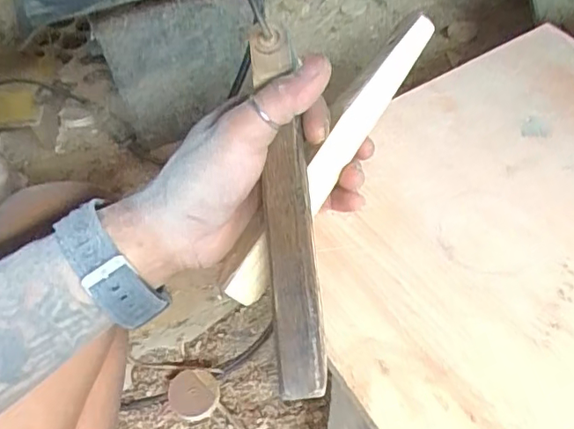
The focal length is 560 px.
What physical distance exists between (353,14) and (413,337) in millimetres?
996

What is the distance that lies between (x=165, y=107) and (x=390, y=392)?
0.66m

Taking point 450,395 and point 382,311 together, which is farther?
point 382,311

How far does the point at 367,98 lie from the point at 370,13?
0.94 metres

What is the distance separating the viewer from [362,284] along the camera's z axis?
0.30 meters

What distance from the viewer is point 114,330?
38.1 cm

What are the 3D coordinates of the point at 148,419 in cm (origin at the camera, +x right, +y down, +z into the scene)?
(-14.5, 21.6, 59.0)

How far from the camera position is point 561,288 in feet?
0.97

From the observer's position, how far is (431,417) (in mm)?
257

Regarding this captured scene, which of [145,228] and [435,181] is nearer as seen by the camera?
[145,228]

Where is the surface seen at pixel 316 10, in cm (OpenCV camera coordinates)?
(6.0, -41.5, 114.6)

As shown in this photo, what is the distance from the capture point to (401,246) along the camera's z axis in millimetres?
315

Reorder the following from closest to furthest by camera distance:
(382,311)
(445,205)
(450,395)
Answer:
(450,395)
(382,311)
(445,205)

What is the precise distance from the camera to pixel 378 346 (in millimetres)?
280

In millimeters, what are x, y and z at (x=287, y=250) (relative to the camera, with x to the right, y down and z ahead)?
(0, 17, 263)

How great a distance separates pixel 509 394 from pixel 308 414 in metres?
0.34

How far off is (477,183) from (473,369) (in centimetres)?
12.3

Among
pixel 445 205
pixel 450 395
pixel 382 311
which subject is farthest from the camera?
pixel 445 205

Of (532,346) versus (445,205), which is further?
(445,205)

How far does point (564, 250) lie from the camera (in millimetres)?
311

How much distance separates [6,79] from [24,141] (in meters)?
0.10

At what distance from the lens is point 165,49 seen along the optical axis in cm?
69.9

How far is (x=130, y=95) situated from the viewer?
2.619ft
